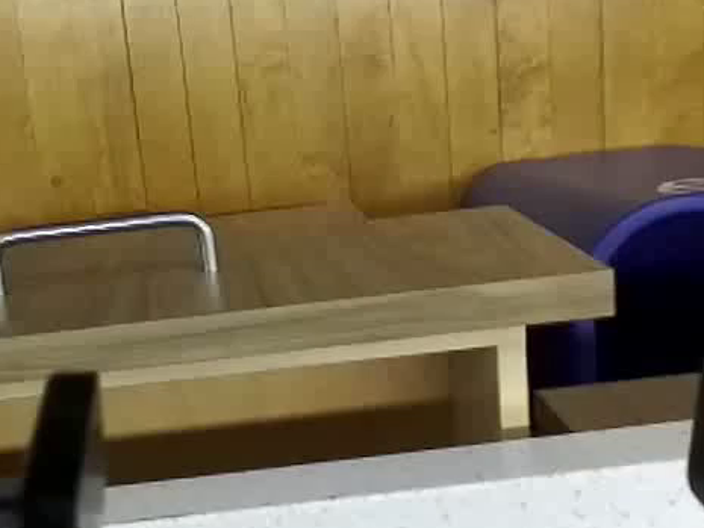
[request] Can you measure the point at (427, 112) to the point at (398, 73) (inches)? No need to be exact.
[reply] 2 inches
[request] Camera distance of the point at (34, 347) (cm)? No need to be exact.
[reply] 44 centimeters
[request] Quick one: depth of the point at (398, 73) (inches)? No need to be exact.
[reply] 49 inches
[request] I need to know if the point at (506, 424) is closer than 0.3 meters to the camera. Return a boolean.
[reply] false
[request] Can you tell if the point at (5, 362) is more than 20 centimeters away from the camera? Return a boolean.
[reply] true
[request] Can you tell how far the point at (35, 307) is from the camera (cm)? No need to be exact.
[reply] 48 centimeters
